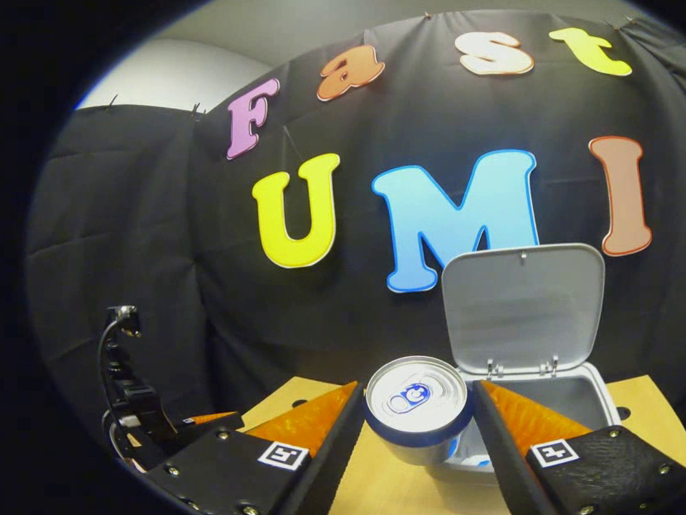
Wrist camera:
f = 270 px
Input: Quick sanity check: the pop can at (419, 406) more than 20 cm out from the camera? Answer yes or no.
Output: no
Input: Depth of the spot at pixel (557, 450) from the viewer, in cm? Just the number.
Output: 4.0
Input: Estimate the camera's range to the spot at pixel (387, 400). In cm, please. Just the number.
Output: 12.2
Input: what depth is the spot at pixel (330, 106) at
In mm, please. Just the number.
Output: 599
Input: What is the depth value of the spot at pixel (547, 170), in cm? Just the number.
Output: 36.7
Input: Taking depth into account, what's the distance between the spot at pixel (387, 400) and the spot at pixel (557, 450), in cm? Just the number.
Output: 9.3
